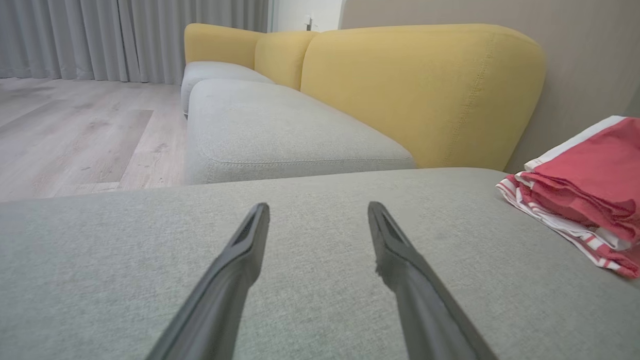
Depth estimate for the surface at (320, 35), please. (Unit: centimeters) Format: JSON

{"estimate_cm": 135.8}

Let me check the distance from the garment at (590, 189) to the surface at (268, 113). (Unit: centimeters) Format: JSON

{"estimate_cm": 63.5}

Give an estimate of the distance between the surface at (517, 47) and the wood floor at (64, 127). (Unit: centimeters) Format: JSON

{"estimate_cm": 203.7}

